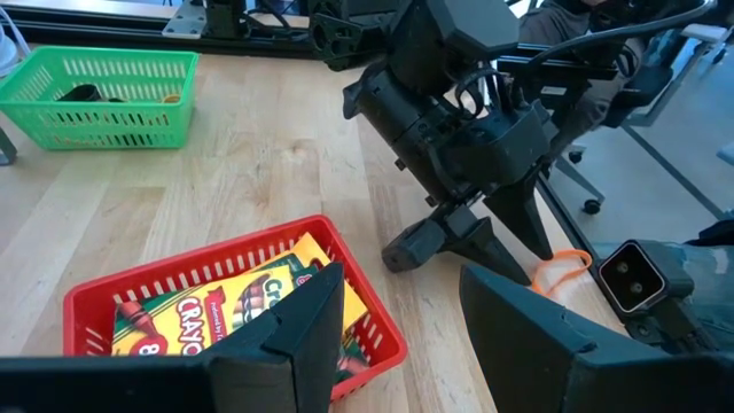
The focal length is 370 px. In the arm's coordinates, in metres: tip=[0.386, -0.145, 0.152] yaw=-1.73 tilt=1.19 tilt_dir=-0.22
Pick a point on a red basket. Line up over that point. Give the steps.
Red basket: pixel (225, 258)
Spot straight below the gripper: below the picture
Gap right in the picture ~ -0.088 m
Gap up in the picture ~ 0.085 m
Picture right, in the arm's axes = (cos(yaw), sin(yaw)) = (cos(-1.73), sin(-1.73)) = (-0.159, -0.987)
Picture up, in the arm's axes = (-sin(yaw), cos(yaw)) = (0.987, -0.159)
Move = gap right * picture right + gap up * picture up = -0.088 * (-0.159, -0.987) + 0.085 * (0.987, -0.159) = (0.098, 0.073) m
Goal = tip + move = (0.386, -0.145) + (0.098, 0.073) = (0.484, -0.072) m
Distance to move = sqrt(0.098**2 + 0.073**2) = 0.122 m
Already lined up (within 0.02 m)? 0.122 >= 0.02, so no
